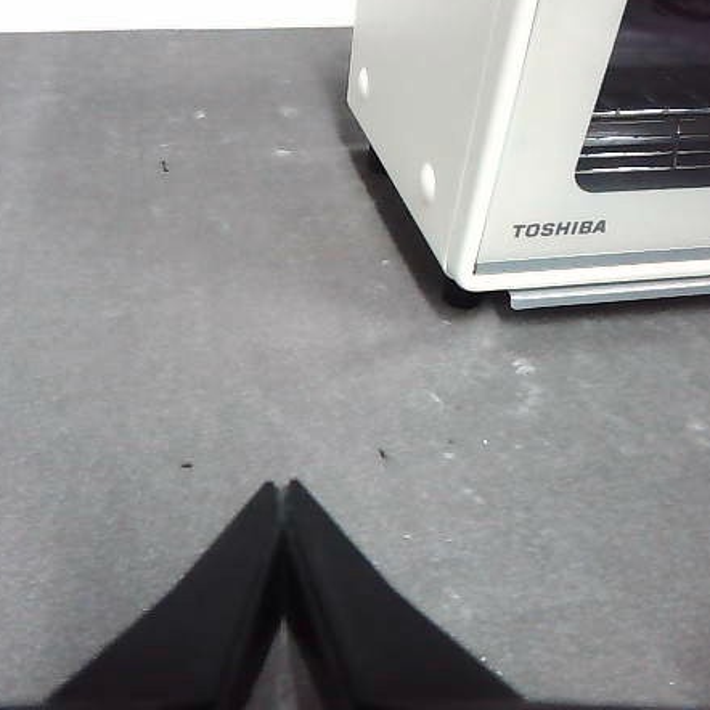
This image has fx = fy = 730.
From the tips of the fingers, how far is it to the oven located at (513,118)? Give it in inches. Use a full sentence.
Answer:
The straight-line distance between the gripper tips and the oven located at (513,118) is 7.8 inches.
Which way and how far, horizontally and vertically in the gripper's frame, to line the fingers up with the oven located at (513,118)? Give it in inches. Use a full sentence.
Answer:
The alignment correction needed for the oven located at (513,118) in gripper coordinates is 3.3 inches to the right and 1.9 inches up.
